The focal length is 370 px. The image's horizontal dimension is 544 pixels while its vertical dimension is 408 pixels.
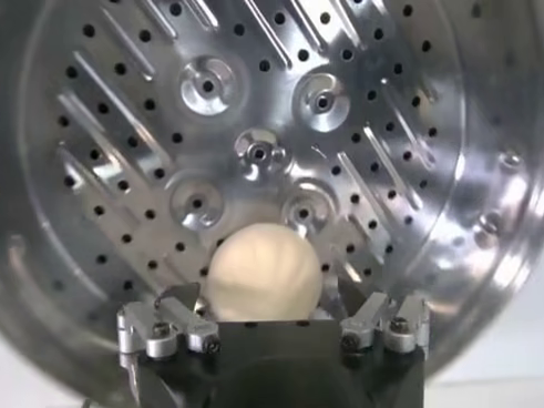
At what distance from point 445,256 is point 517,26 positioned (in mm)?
136

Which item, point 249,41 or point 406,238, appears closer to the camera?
point 249,41

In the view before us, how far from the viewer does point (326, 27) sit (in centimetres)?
21.5

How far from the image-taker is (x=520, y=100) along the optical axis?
204mm

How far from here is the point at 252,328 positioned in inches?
6.39

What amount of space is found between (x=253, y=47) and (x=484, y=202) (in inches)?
6.71

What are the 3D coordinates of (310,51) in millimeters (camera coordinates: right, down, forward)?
(23, -90, 217)

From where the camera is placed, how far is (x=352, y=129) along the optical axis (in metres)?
0.232

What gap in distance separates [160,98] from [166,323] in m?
0.126

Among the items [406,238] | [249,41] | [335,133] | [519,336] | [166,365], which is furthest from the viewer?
[519,336]

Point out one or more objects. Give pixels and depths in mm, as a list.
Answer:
- bun (264, 275): 234 mm
- perforated tray (269, 112): 221 mm

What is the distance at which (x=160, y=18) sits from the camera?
0.199 metres

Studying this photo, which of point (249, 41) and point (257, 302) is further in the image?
point (257, 302)

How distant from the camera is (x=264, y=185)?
23.2 centimetres

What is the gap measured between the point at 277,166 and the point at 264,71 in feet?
0.187

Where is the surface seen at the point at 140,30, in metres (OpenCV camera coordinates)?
(-0.073, -0.095, 0.199)

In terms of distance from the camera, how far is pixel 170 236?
0.230 metres

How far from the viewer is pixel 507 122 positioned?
0.214 meters
